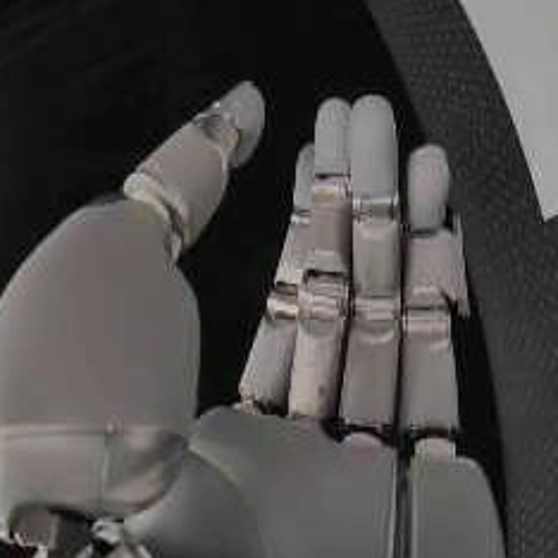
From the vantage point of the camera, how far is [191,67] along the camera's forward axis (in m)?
0.842

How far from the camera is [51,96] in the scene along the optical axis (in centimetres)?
85.9

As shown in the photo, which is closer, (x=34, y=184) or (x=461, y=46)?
(x=461, y=46)

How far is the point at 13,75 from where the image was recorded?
2.922 feet

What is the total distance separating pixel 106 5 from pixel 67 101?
358 millimetres

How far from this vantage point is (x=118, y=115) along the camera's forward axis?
83.1cm

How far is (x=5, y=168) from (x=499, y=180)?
1.284 meters

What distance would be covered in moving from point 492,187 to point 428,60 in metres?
0.123

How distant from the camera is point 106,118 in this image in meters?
0.832

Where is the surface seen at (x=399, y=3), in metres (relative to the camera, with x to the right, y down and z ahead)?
(0.141, -0.232, 0.291)

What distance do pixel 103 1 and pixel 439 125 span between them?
124.6 centimetres

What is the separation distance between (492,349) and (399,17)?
29.3 centimetres

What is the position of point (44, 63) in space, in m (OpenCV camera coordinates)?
(-0.873, -0.640, 0.887)

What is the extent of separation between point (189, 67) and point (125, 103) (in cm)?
21.7

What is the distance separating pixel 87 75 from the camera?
0.863 meters

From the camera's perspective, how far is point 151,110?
0.824 metres

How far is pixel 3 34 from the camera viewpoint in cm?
93.2

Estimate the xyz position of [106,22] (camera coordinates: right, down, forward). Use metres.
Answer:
(-0.605, -0.734, 0.894)

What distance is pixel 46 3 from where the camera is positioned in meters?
0.936
